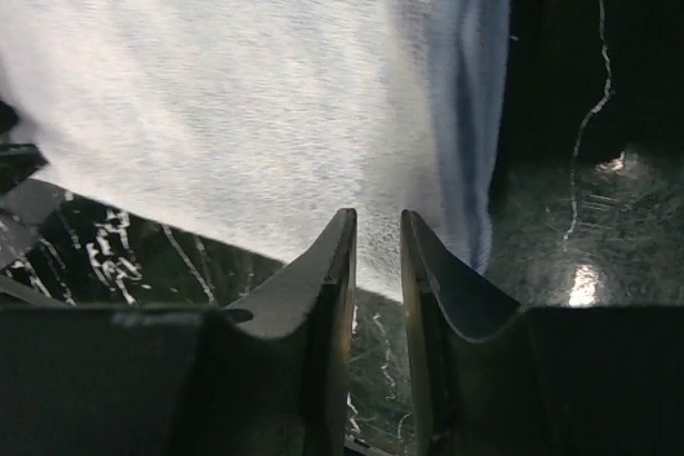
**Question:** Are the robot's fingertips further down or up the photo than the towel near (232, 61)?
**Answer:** Down.

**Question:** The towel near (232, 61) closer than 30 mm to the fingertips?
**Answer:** No.

